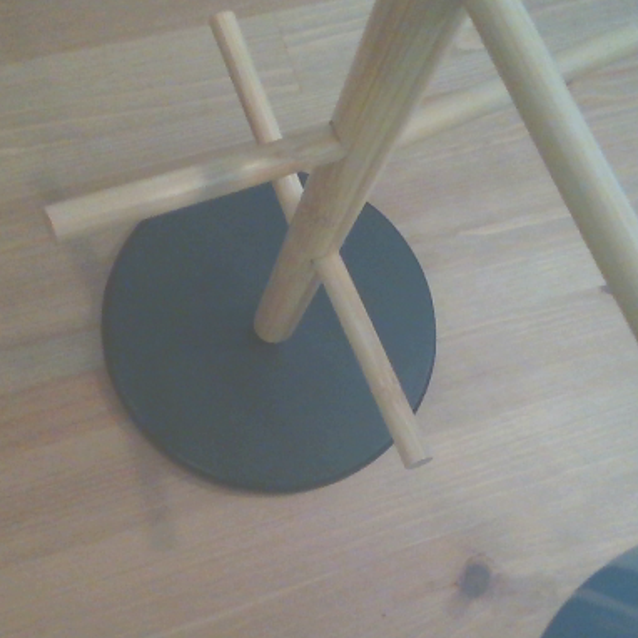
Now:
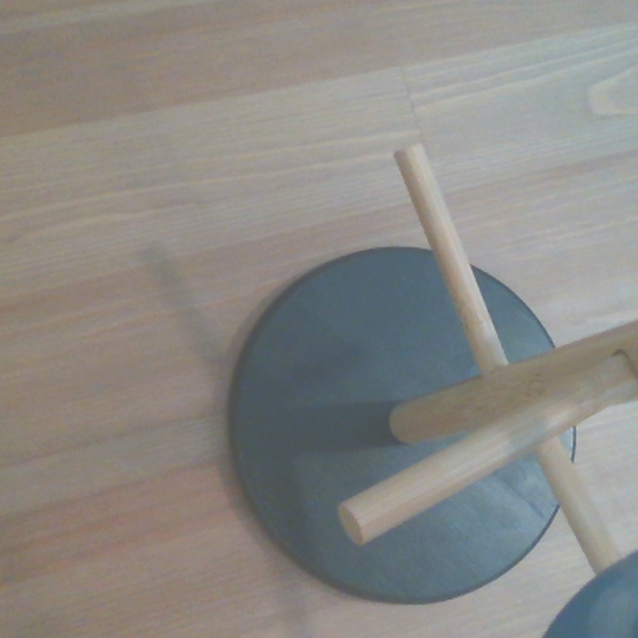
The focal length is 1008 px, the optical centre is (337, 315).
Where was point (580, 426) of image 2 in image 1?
[454, 329]
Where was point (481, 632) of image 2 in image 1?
[363, 520]
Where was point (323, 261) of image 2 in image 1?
hidden
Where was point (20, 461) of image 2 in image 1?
out of view
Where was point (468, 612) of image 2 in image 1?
[350, 501]
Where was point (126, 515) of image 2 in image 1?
[18, 418]
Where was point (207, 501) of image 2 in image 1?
[96, 405]
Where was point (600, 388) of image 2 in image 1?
[316, 147]
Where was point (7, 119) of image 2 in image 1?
out of view
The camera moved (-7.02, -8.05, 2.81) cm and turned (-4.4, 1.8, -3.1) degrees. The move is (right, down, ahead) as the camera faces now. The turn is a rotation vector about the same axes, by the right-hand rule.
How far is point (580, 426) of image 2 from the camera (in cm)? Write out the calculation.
In image 1: (454, 329)
Lens distortion: small
With the camera's turn undone = (454, 329) rotated by (4.4, -1.8, 3.1) degrees = (423, 257)
Shift in y = 257 - 426 = -169 px
Pixels from centre = 257 - 315 = -58 px
Depth = (focal length * move down - pixels from centre * move ahead) / shift = (1008 * (-8.05) - (-58) * 2.81) / (-169) = (-8114.4 - (-162.98)) / (-169) = -7951.42 / (-169) = 47.0 cm
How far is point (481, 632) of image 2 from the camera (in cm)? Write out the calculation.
In image 1: (363, 520)
Lens distortion: small
With the camera's turn undone = (363, 520) rotated by (4.4, -1.8, 3.1) degrees = (322, 441)
Shift in y = 441 - 632 = -191 px
Pixels from centre = 441 - 315 = 126 px
Depth = (focal length * move down - pixels from centre * move ahead) / shift = (1008 * (-8.05) - 126 * 2.81) / (-191) = (-8114.4 - 354.06) / (-191) = -8468.46 / (-191) = 44.3 cm
